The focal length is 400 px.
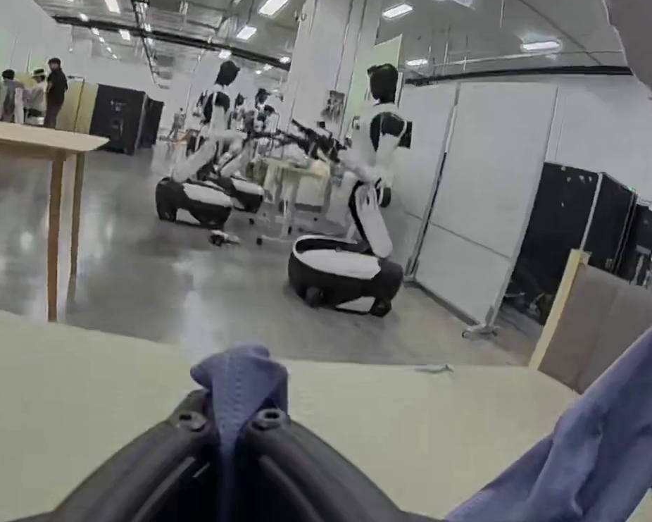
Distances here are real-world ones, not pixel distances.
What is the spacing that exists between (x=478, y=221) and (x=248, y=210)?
8.801 ft

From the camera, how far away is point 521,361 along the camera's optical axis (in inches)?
97.92

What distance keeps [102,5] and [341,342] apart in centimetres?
749.2

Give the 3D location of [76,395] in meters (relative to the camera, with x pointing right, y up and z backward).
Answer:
(-0.366, -0.219, -0.508)

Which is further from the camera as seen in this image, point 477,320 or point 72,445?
point 477,320

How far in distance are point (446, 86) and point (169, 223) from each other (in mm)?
2798

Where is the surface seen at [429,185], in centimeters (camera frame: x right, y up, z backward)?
(92.2, 63.1, -342.4)

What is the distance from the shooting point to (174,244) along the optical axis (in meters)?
2.919

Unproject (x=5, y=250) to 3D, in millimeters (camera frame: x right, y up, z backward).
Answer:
(-1915, 20, -1878)

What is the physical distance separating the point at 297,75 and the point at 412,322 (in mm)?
4221

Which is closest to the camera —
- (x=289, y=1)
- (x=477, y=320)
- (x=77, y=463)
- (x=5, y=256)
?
(x=77, y=463)

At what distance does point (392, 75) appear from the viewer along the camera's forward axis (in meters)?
2.311

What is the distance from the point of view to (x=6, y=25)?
4.379 meters

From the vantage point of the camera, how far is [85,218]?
2890 millimetres

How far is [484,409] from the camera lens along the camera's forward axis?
85.8 cm

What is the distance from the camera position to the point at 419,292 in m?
3.405

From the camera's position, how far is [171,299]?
203.2 cm

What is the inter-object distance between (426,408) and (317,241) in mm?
1918

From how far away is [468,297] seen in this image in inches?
115.26

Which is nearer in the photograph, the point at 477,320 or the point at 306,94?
the point at 477,320

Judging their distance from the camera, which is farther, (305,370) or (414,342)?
(414,342)

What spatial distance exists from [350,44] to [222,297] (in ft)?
15.438

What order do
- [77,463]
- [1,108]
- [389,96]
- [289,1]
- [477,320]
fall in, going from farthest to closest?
[289,1] → [1,108] → [477,320] → [389,96] → [77,463]
